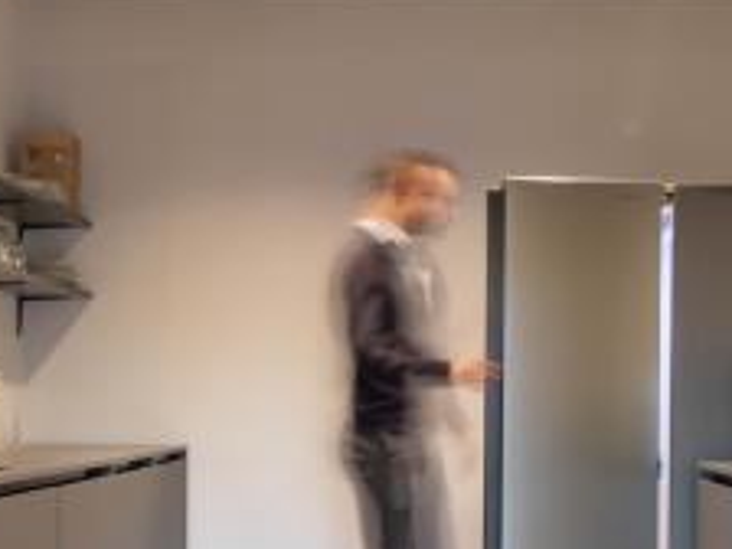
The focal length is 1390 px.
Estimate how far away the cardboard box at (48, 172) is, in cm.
478.5
